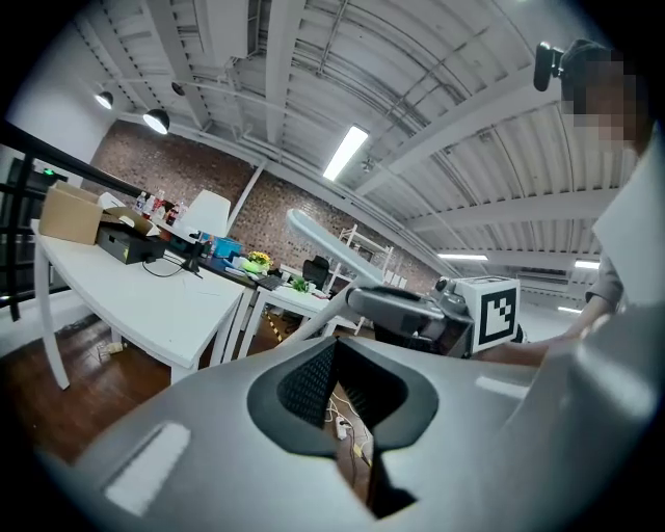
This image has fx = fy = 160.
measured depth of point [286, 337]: 1.91 metres
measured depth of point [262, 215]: 2.95 metres
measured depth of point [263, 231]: 2.98 metres
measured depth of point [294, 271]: 2.87 metres
